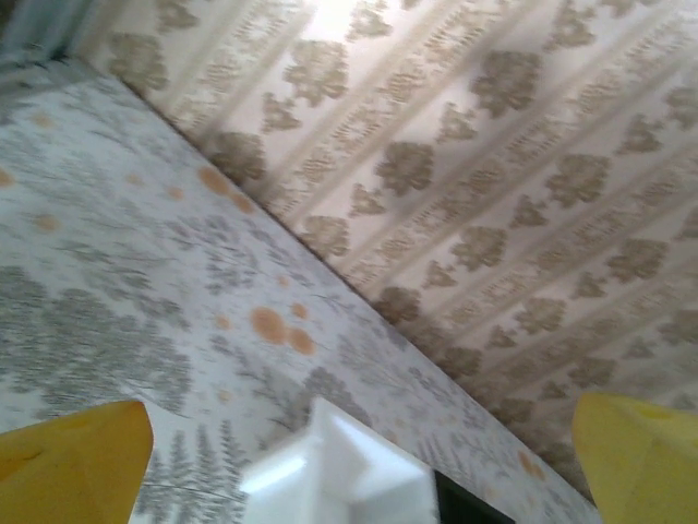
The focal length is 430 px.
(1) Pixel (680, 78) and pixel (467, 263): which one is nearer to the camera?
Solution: pixel (680, 78)
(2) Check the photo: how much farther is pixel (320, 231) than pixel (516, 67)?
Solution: roughly 11.6 cm
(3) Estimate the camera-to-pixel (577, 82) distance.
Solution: roughly 42.9 cm
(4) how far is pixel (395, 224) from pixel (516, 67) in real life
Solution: roughly 21.4 cm
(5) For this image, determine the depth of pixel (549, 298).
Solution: roughly 56.7 cm
